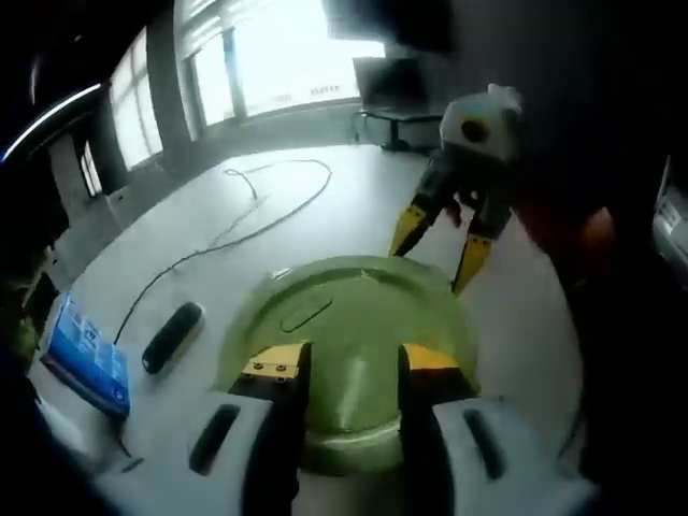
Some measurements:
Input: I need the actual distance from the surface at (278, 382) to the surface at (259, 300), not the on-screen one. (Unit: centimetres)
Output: 9.0
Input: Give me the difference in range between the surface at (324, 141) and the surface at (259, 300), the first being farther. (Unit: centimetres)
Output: 121.9
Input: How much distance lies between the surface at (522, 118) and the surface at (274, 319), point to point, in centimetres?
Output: 25.2
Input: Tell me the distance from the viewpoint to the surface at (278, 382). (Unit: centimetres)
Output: 7.7
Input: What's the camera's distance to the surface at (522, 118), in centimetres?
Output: 12.4
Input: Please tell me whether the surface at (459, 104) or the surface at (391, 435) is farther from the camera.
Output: surface at (459, 104)
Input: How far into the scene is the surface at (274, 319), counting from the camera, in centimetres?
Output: 14.7
